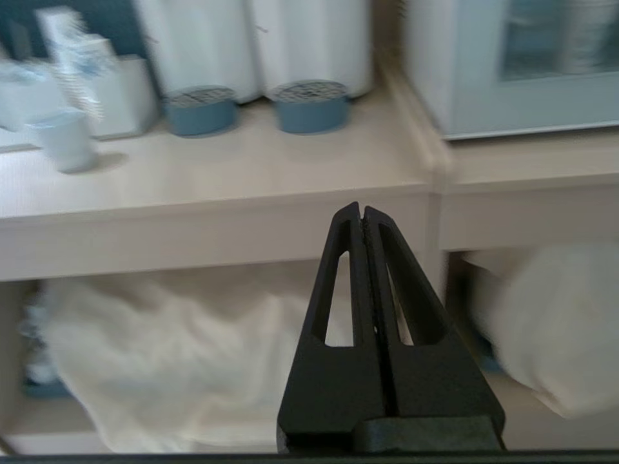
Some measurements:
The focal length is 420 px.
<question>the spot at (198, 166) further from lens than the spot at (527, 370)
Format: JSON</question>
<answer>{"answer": false}</answer>
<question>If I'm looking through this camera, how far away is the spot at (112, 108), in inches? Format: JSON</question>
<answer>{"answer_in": 29}</answer>
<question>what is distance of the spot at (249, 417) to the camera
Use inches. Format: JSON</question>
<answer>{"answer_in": 32}</answer>
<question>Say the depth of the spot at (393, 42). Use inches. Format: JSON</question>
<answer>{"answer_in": 39}</answer>
